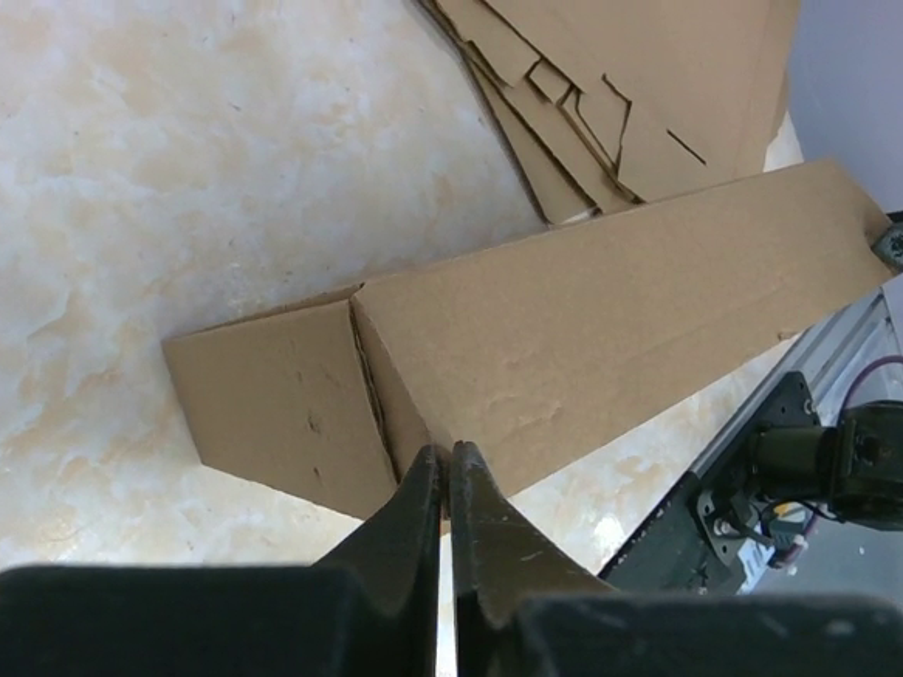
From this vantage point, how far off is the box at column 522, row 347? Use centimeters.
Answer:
17.9 centimeters
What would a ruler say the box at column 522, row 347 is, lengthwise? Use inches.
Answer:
12.3 inches
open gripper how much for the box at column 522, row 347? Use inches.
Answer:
2.4 inches
